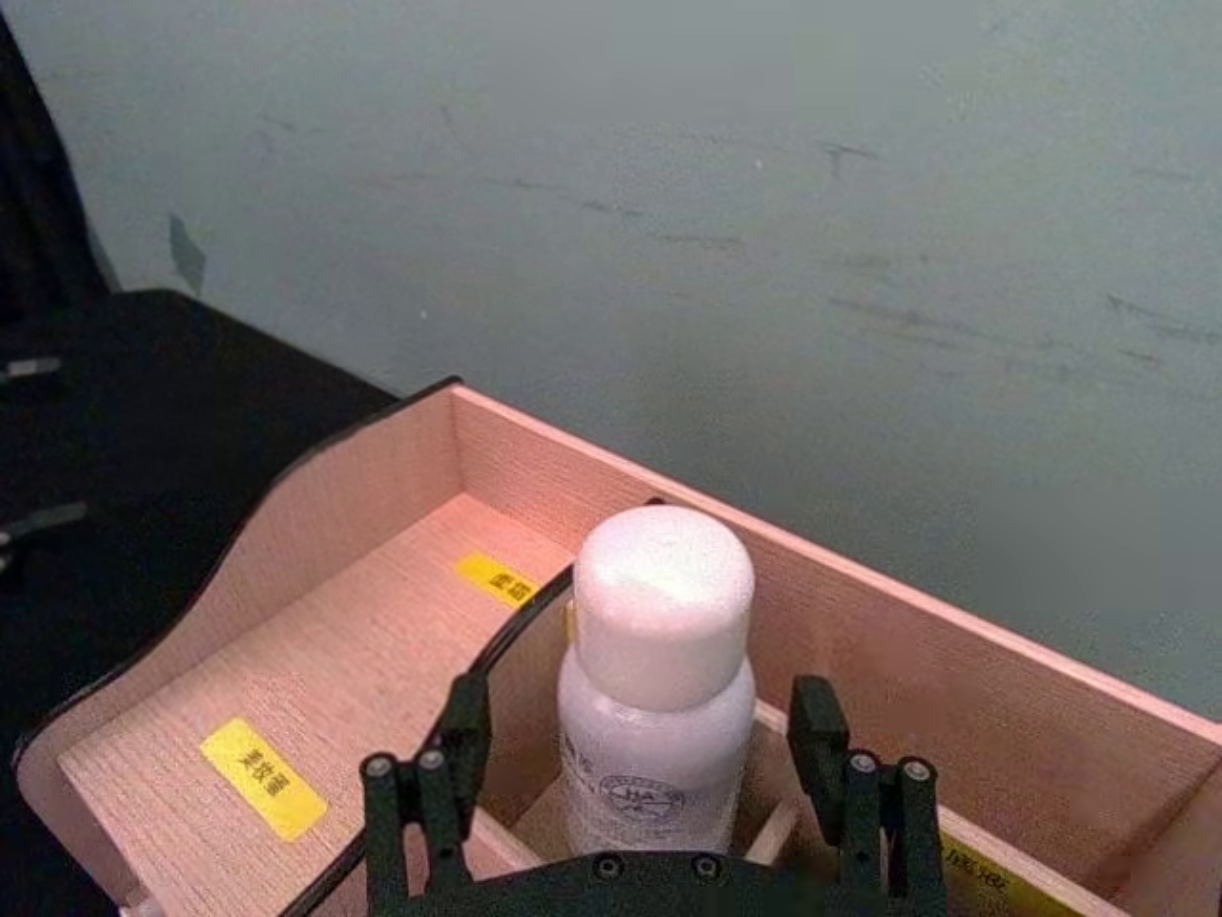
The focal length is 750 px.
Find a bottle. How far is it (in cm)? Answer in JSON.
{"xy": [655, 673], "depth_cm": 14.1}
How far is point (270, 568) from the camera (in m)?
0.269
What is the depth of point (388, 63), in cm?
41.7
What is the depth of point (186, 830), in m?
0.212
